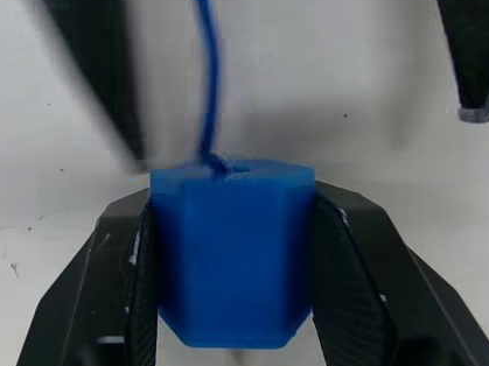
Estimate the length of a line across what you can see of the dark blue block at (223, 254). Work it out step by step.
Real size ≈ 2.8 cm
Opposite edges: (159, 254), (308, 254)
Size in the image = 308 - 159 = 149 px
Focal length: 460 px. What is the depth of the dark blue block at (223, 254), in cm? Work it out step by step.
Depth = focal length × real size / size in the image = 460 × 2.8 / 149 = 8.6 cm
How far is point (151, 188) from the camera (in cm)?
8.6
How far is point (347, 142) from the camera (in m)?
0.103
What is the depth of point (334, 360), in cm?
7.5
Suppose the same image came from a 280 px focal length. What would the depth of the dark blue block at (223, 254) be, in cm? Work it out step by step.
Depth = focal length × real size / size in the image = 280 × 2.8 / 149 = 5.3 cm
